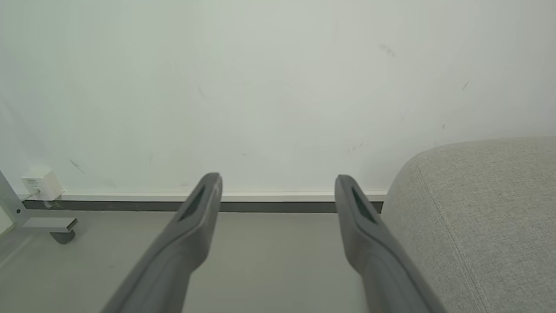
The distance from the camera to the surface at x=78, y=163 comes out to 88.3 cm.
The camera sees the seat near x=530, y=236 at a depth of 25.0 cm.
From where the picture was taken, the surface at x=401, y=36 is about 57.3 cm away.
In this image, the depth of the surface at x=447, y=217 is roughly 31.6 cm.
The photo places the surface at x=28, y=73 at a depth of 75.1 cm.
